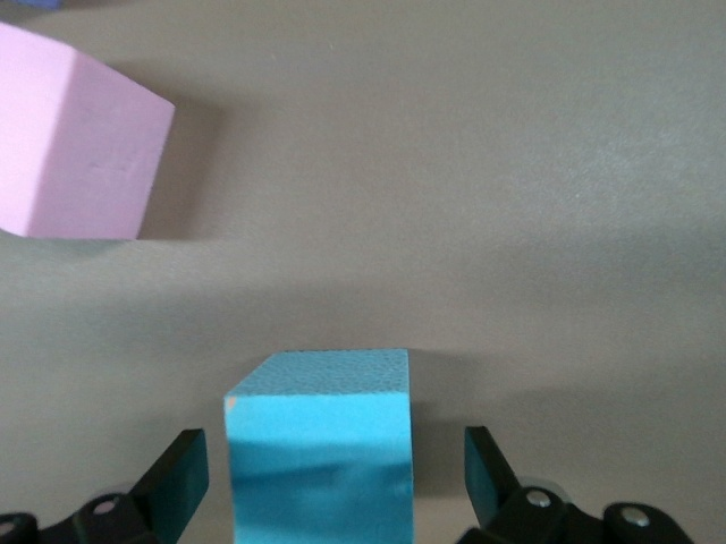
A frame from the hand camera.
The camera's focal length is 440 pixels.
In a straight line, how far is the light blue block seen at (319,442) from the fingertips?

About 1.6 inches

